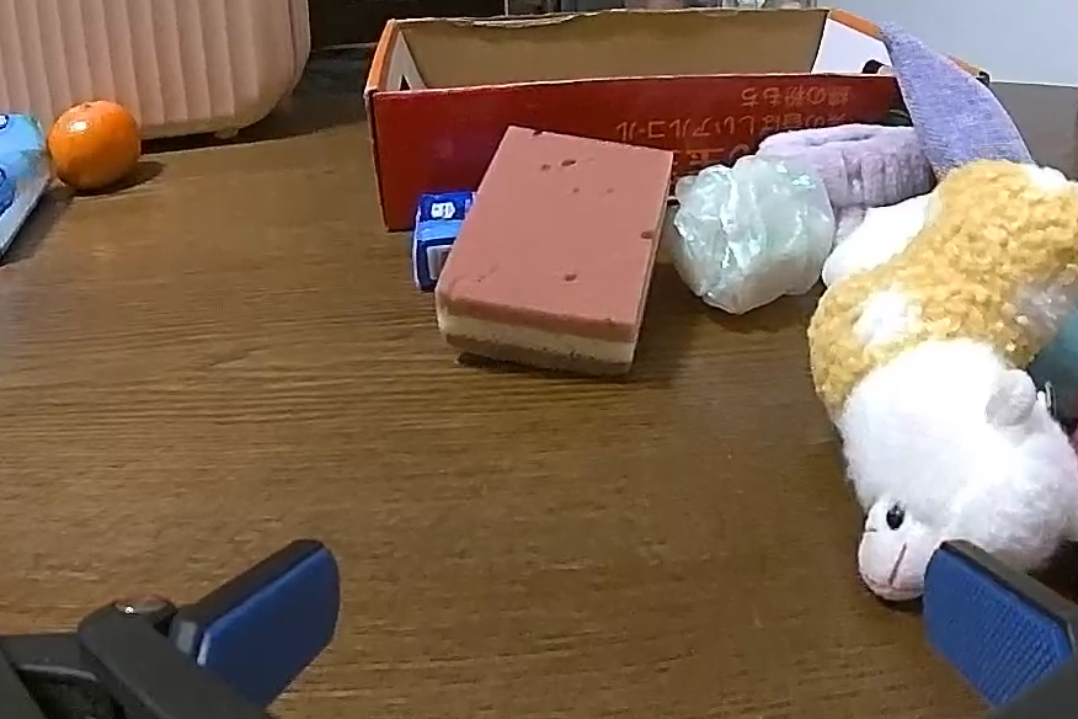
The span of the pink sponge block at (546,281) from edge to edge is 7 centimetres.
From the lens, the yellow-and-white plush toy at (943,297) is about 25 centimetres away.
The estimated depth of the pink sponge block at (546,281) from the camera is 31 centimetres.
